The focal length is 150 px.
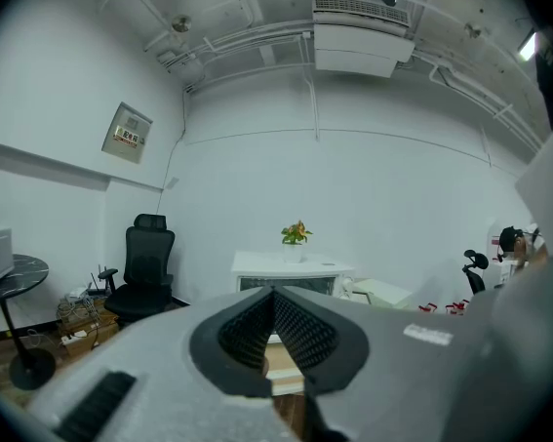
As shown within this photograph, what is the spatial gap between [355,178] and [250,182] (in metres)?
0.979

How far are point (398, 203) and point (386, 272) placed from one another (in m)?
0.626

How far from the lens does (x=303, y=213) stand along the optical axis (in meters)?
1.283

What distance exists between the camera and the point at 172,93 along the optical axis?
4.123 feet

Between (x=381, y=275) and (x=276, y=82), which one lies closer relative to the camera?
(x=381, y=275)

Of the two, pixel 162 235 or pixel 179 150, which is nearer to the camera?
pixel 162 235

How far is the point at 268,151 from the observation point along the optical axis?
136.4 centimetres

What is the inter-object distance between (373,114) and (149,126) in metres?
2.429

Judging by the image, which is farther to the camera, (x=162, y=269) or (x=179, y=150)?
(x=179, y=150)

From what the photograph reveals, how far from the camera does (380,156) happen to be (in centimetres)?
115.1

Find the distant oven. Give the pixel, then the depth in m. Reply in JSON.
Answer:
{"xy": [290, 271], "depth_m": 0.423}

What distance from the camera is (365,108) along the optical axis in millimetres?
1177

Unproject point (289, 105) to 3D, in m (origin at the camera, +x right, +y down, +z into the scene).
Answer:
(0.149, -1.242, 1.338)

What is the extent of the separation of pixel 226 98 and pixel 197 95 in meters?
0.588

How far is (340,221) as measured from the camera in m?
1.219

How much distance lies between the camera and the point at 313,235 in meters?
1.262

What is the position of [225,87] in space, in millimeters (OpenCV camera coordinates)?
(-664, -1799, 1484)

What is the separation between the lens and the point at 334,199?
123.6 centimetres
